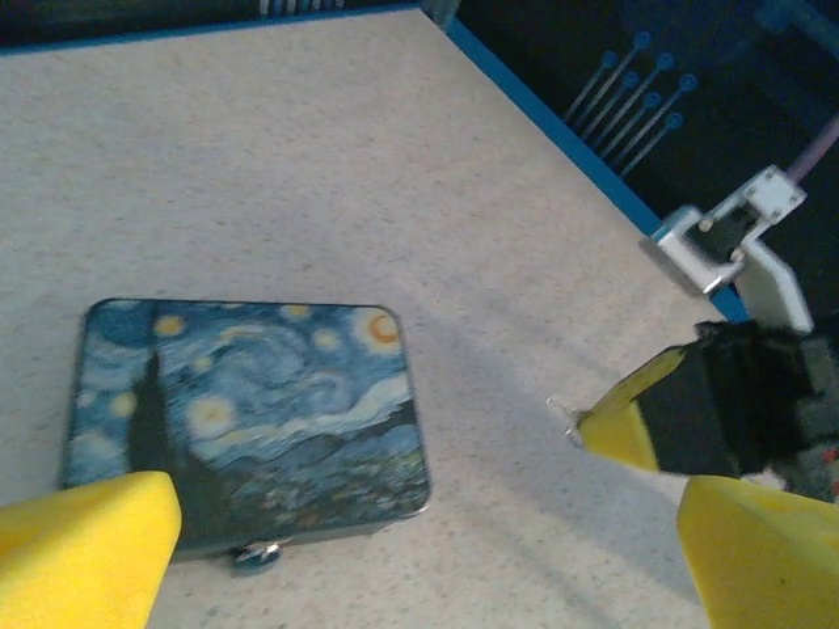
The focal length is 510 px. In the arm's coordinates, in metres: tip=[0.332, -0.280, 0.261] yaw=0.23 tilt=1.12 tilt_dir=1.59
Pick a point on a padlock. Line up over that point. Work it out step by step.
Padlock: at (256, 557)
Spot straight below the gripper: (259, 606)
Gap right in the picture ≈ -0.009 m
Gap up in the picture ≈ 0.020 m
Picture right, in the arm's axes = (cos(yaw), sin(yaw)) = (cos(0.23), sin(0.23)) = (0.974, 0.228)
Picture up, in the arm's axes = (-sin(yaw), cos(yaw)) = (-0.228, 0.974)
Move = gap right * picture right + gap up * picture up = -0.009 * (0.974, 0.228) + 0.020 * (-0.228, 0.974) = (-0.013, 0.017) m
New position = tip + move = (0.332, -0.280) + (-0.013, 0.017) = (0.319, -0.263) m
Length of the move = sqrt((-0.013)^2 + 0.017^2) = 0.021 m
Lined up before moving (within 0.02 m)? 0.021 >= 0.02, so no
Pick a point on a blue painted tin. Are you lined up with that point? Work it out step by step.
Blue painted tin: at (249, 413)
Spot straight below the gripper: (259, 606)
Gap right in the picture ≈ -0.028 m
Gap up in the picture ≈ 0.081 m
Picture right, in the arm's axes = (cos(yaw), sin(yaw)) = (cos(0.23), sin(0.23)) = (0.974, 0.228)
Picture up, in the arm's axes = (-sin(yaw), cos(yaw)) = (-0.228, 0.974)
Move = gap right * picture right + gap up * picture up = -0.028 * (0.974, 0.228) + 0.081 * (-0.228, 0.974) = (-0.046, 0.073) m
New position = tip + move = (0.332, -0.280) + (-0.046, 0.073) = (0.286, -0.207) m
Length of the move = sqrt((-0.046)^2 + 0.073^2) = 0.086 m
Lined up (within 0.02 m)? 0.086 >= 0.02, so no
